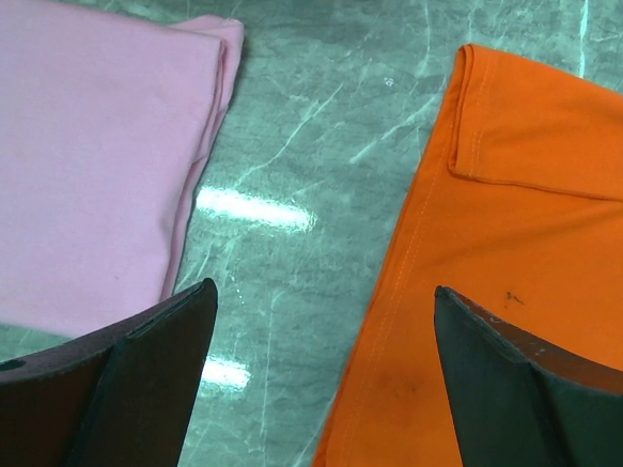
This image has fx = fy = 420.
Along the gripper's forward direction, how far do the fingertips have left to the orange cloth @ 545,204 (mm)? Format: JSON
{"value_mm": 139}
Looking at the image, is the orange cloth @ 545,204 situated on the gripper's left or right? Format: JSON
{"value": "right"}
